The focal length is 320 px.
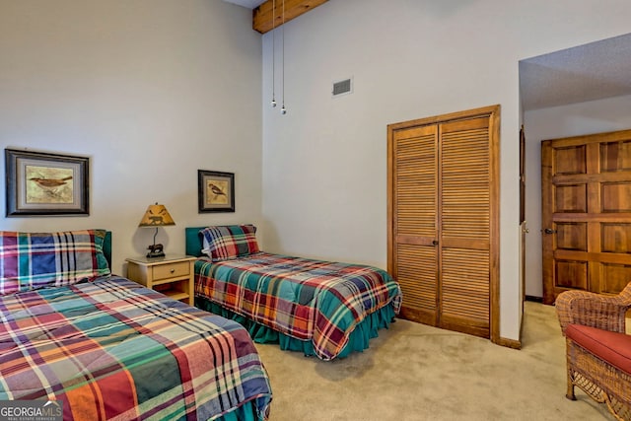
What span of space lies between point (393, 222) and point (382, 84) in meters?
1.53

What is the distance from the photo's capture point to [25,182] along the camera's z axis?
2746 millimetres

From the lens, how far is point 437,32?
10.5 feet

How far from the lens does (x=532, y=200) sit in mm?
4141

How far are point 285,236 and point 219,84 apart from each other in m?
2.20

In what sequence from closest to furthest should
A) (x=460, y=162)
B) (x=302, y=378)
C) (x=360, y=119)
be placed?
(x=302, y=378)
(x=460, y=162)
(x=360, y=119)

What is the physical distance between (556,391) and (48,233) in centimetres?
393

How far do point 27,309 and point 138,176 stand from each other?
185 centimetres

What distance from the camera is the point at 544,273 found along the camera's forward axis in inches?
160

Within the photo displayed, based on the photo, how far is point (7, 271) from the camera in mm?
2254

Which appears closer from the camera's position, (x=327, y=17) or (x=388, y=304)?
(x=388, y=304)

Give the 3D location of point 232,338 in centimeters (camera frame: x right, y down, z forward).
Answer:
(-39, 61, 153)

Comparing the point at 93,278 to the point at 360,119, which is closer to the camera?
the point at 93,278

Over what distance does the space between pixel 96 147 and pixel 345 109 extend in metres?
2.67

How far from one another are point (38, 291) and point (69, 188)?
111 cm

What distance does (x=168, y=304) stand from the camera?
1960 mm

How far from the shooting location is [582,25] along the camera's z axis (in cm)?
248

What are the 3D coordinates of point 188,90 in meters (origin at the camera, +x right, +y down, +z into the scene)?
(-1.53, -1.45, 3.90)

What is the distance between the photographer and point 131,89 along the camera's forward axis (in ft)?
11.2

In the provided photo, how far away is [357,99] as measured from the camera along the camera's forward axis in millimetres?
3771

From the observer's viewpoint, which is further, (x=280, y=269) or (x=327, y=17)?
(x=327, y=17)

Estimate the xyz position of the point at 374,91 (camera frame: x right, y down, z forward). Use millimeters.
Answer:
(661, -1344, 3635)

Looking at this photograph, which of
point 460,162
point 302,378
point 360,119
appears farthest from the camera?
point 360,119
